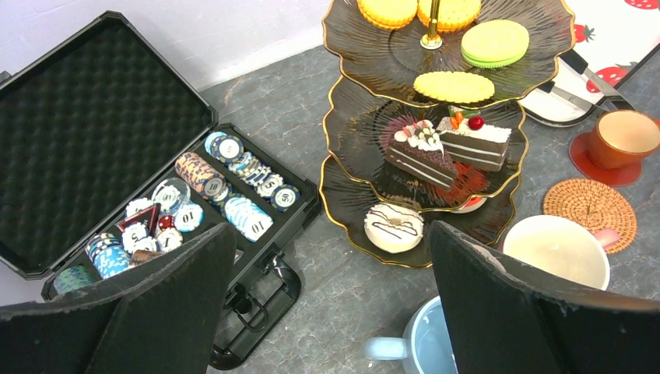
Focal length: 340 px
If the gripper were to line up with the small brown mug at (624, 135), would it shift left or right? right
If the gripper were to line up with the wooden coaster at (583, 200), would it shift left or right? right
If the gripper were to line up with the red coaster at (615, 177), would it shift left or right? right
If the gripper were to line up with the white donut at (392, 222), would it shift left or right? right
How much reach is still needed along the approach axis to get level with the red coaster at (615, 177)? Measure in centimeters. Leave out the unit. 19.2
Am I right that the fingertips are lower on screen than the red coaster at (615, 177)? Yep
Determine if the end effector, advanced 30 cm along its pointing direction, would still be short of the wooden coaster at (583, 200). Nope
